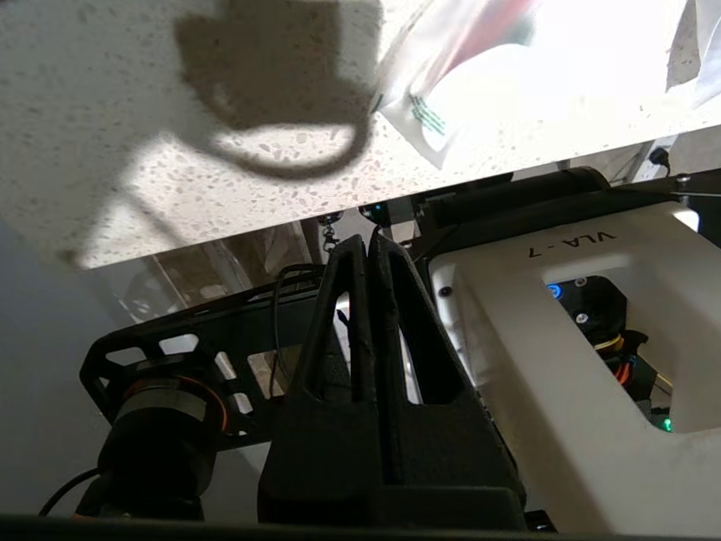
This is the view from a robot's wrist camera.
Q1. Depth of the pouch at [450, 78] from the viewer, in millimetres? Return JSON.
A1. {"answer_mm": 228}

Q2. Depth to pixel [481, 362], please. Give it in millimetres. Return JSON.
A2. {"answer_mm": 354}

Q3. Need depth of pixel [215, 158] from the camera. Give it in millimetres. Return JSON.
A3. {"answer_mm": 243}

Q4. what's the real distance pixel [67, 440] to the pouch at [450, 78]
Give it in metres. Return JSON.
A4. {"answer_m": 1.330}

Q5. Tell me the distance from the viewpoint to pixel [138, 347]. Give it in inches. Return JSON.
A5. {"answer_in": 15.7}

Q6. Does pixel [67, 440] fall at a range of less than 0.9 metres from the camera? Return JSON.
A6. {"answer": false}

